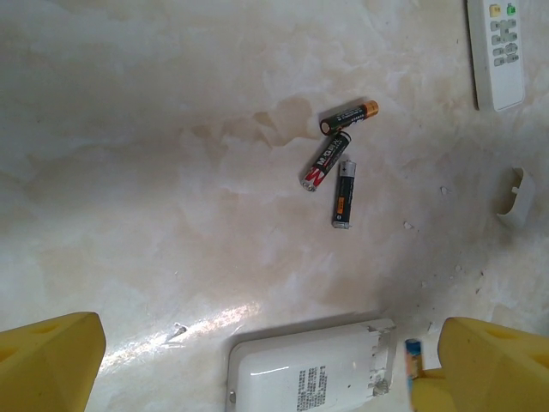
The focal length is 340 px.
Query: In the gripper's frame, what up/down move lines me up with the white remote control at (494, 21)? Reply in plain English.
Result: The TCP, moving up or down in gripper coordinates to center on the white remote control at (494, 21), needs to go 8.9 cm up.
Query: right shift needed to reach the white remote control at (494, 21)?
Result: Yes
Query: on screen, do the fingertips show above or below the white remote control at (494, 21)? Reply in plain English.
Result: In the shot, the fingertips are below the white remote control at (494, 21).
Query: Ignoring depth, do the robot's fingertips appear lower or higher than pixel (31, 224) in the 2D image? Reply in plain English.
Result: The robot's fingertips are lower in the 2D image.
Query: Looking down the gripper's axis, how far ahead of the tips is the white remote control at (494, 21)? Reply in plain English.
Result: Along where the gripper points, the separation between its tips and the white remote control at (494, 21) is 23.4 cm.
